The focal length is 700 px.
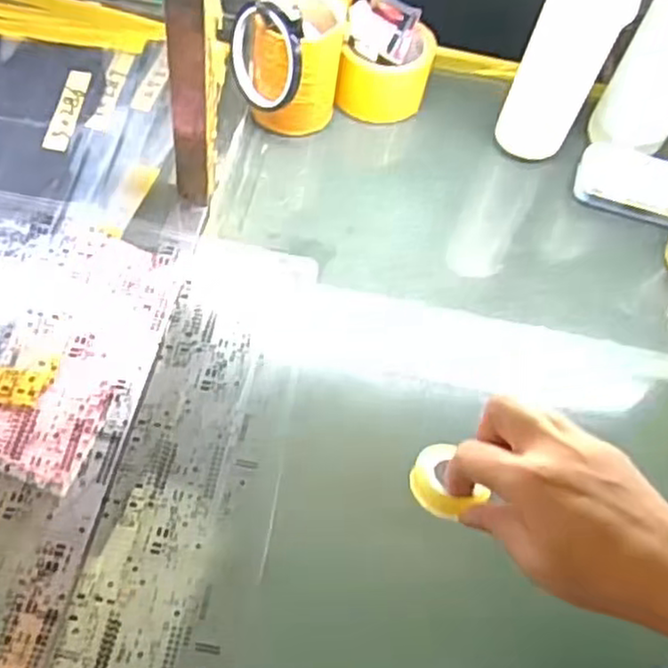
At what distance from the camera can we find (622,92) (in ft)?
2.369

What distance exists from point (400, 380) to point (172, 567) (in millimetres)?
232

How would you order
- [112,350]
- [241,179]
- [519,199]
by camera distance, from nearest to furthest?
[112,350], [241,179], [519,199]

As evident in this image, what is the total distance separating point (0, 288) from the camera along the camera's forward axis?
54.8cm

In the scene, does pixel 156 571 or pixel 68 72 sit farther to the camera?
pixel 68 72

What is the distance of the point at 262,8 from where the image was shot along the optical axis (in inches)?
24.62

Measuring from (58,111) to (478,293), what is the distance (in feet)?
1.407

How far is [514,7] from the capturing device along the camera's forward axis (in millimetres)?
665

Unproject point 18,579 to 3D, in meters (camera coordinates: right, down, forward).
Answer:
(-0.210, 0.163, 0.433)

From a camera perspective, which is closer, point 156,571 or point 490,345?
point 156,571

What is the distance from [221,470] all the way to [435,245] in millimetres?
302

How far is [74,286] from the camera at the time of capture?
560mm

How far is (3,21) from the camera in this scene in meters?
0.727

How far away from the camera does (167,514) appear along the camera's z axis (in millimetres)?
478

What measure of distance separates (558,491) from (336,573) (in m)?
0.220

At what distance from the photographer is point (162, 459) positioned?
0.499m

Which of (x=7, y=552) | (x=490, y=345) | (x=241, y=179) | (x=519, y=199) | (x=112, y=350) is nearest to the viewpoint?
(x=7, y=552)

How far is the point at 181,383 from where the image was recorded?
53.6 cm

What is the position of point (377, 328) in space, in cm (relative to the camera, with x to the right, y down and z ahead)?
(3.5, -0.3, 60.1)

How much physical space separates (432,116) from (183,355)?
0.379m

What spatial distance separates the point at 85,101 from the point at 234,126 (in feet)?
0.475

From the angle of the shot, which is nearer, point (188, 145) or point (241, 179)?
point (188, 145)

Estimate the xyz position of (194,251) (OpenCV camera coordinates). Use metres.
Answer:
(-0.121, -0.069, 0.602)
